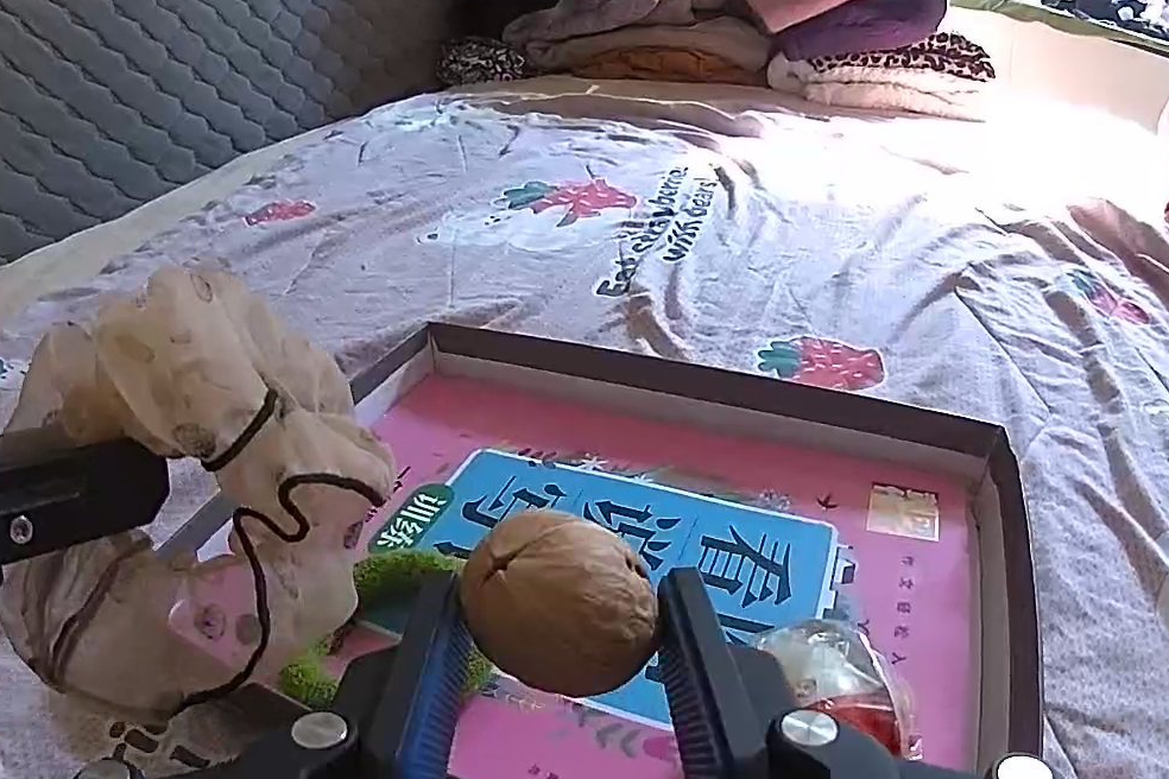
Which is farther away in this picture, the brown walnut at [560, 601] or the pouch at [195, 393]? The pouch
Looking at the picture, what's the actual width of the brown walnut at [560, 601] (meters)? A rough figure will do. 0.03 meters
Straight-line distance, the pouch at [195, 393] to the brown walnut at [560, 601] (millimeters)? 80 millimeters
